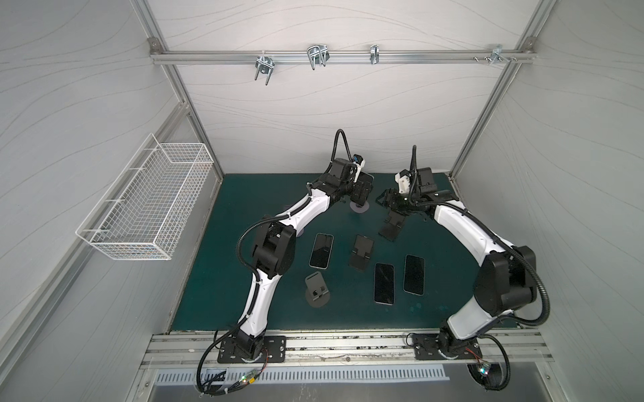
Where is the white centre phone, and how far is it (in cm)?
(314, 260), 93.4 cm
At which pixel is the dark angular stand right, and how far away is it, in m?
(390, 230), 1.020 m
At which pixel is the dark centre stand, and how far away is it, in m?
(361, 254), 0.915 m
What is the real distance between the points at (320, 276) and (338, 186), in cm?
30.7
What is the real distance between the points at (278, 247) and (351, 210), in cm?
58.6
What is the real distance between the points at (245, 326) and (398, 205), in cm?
56.1
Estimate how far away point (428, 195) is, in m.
0.644
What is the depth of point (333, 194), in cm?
72.5
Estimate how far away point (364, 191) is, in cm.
87.8
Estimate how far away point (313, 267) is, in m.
0.926
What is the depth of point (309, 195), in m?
0.695
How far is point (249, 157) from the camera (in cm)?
119.6
